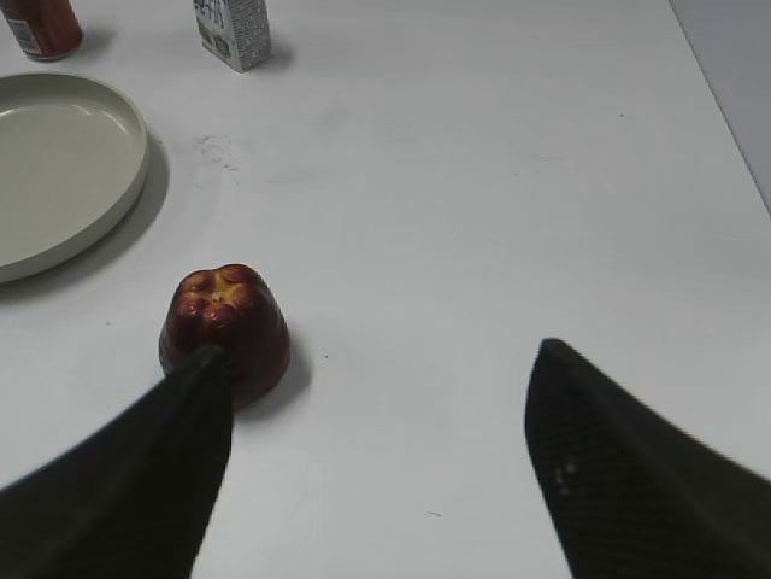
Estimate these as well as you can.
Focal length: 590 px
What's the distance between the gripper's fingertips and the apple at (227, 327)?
The gap is 20.1 centimeters.
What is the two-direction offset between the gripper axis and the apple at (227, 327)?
You'd move 7.7 centimeters left and 8.1 centimeters down.
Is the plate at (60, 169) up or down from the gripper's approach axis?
Go down.
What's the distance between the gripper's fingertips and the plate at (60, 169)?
The gap is 44.9 centimeters.
